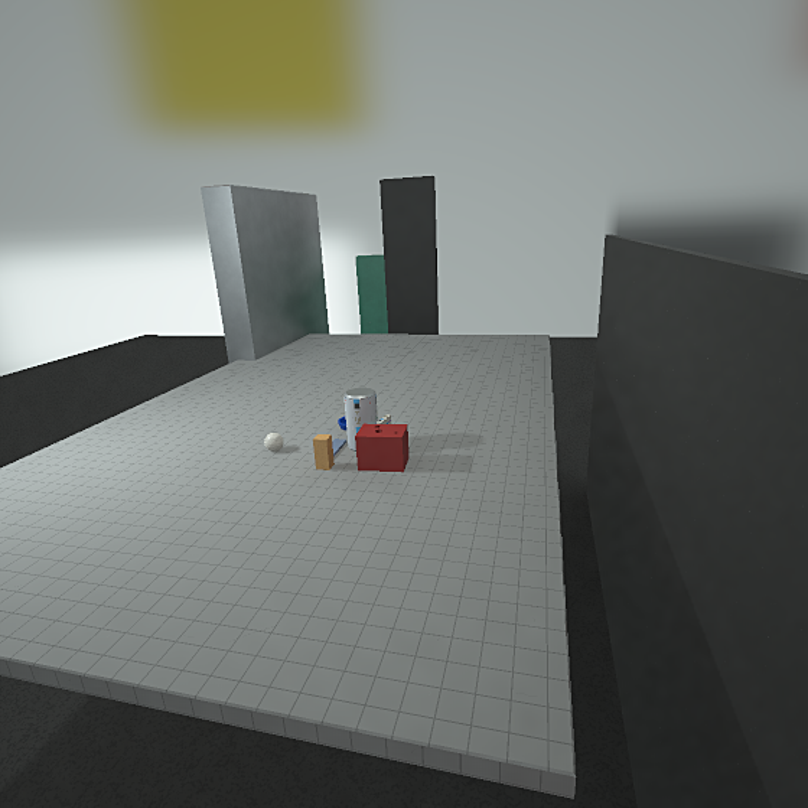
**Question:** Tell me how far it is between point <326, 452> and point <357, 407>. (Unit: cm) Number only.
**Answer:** 11.2

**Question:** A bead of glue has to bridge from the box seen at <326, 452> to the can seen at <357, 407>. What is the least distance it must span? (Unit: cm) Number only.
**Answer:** 6.6

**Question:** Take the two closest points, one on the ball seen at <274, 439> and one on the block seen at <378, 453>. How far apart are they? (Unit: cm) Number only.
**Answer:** 18.2

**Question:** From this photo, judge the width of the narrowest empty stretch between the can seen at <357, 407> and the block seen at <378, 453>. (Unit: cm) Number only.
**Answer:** 1.8

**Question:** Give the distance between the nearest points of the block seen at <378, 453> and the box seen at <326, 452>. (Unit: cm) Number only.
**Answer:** 5.3

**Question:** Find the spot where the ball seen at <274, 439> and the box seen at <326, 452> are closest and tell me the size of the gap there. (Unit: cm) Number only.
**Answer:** 11.3

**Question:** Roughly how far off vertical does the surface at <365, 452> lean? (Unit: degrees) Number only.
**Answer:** 0

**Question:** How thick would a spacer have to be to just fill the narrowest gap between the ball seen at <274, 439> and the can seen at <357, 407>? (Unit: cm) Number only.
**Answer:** 13.6

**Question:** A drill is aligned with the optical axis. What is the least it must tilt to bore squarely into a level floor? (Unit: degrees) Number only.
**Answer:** 71

